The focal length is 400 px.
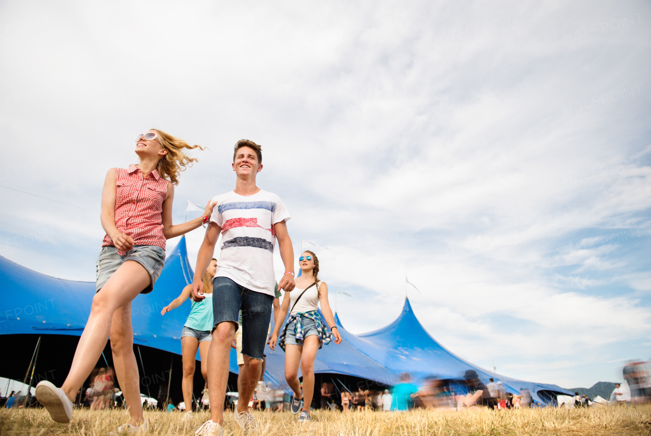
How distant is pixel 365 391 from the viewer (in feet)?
35.4

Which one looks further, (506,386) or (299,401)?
(506,386)

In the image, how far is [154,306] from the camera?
7934 millimetres

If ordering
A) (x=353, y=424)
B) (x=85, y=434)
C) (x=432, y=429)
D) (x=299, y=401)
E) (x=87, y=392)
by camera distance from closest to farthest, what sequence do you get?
(x=85, y=434) → (x=432, y=429) → (x=353, y=424) → (x=299, y=401) → (x=87, y=392)

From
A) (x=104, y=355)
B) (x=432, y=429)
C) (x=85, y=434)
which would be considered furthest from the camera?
(x=104, y=355)

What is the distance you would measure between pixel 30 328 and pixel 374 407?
22.5 feet

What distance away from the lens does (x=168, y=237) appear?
239 cm

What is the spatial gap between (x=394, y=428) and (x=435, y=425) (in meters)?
0.24

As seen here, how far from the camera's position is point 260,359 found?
2332 millimetres

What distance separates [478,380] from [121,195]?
30.8 feet

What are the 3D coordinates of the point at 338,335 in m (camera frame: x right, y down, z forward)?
(0.12, 1.09, 3.68)

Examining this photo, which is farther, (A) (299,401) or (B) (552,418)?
(A) (299,401)

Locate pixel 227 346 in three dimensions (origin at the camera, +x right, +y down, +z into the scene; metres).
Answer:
(-0.50, 0.66, 2.04)

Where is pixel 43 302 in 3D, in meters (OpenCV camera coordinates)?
(-4.70, 1.40, 6.64)

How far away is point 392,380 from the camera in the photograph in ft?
34.5

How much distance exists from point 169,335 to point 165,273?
68.6 inches

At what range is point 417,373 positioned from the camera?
37.4 feet

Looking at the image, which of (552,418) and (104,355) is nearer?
(552,418)

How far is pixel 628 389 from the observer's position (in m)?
3.87

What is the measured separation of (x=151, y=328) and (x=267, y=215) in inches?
243

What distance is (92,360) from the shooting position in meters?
1.64

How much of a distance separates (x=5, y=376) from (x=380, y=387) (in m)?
8.77

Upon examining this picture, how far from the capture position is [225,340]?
2.03m
